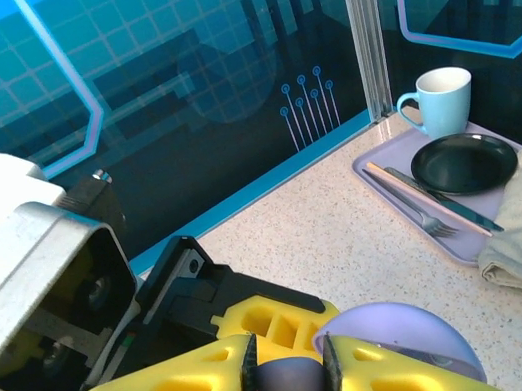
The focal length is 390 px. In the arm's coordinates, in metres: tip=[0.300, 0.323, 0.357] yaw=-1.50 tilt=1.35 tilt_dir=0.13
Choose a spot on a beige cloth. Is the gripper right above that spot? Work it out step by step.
Beige cloth: pixel (521, 258)
Going straight down, the gripper lands at: (290, 355)
Gap right in the image: about 0.188 m
Gap up in the image: about 0.257 m
Image right, in the arm's axes = (cos(yaw), sin(yaw)) = (cos(-1.50), sin(-1.50)) = (0.071, -0.997)
Image up, in the arm's axes = (-sin(yaw), cos(yaw)) = (0.997, 0.071)
Move = gap right * image right + gap up * image up = 0.188 * (0.071, -0.997) + 0.257 * (0.997, 0.071) = (0.270, -0.169) m
Goal = tip + move = (0.300, 0.323) + (0.270, -0.169) = (0.570, 0.154) m
Distance to move = sqrt(0.270^2 + (-0.169)^2) = 0.319 m
Lined up (within 0.02 m)? 0.319 >= 0.02, so no
